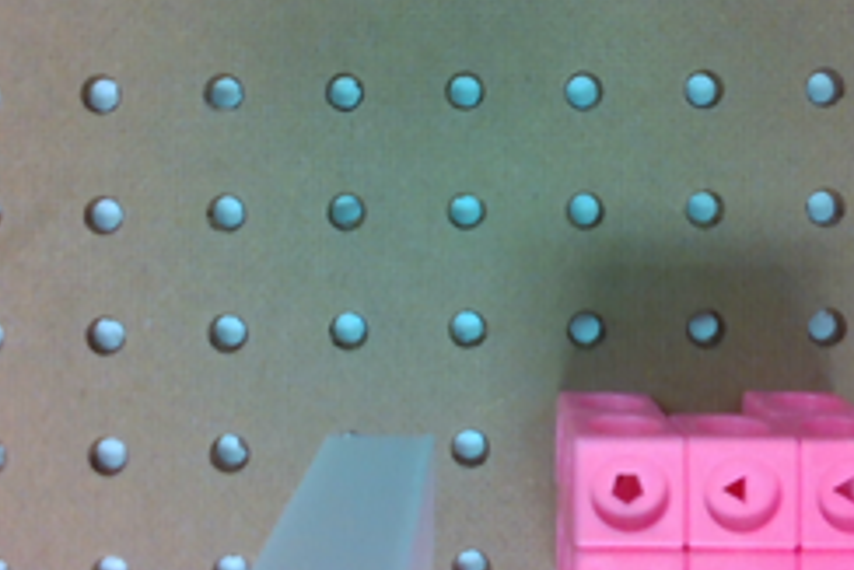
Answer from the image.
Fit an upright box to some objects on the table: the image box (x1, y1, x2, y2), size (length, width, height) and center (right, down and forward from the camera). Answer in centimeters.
1. pink plastic block: [556, 399, 686, 553]; [2.2, 2.1, 4.1]; [3.4, 3.3, 20.5] cm

